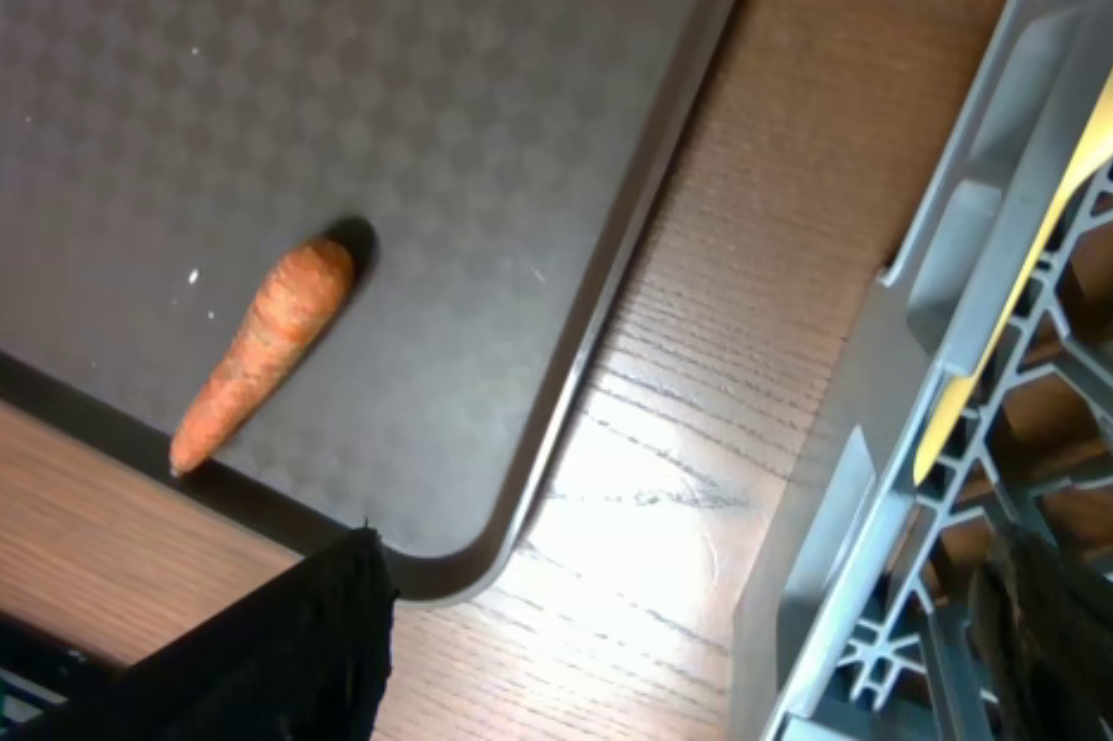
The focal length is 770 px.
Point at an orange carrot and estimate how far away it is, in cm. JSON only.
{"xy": [307, 286], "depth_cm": 27.2}
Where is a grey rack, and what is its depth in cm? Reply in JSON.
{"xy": [898, 635], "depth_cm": 27.0}
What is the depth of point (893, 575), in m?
0.274
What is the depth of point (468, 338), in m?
0.291
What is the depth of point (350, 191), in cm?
28.8
